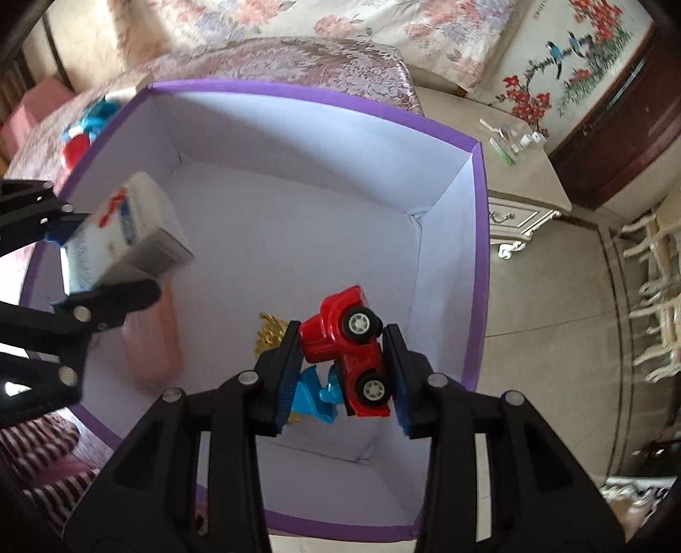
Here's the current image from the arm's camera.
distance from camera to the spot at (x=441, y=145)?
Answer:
15.9 centimetres
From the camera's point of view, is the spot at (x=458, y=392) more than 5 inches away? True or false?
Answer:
False
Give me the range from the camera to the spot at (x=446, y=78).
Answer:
70.6 centimetres
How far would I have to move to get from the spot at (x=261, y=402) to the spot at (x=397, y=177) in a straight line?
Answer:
18.8 centimetres
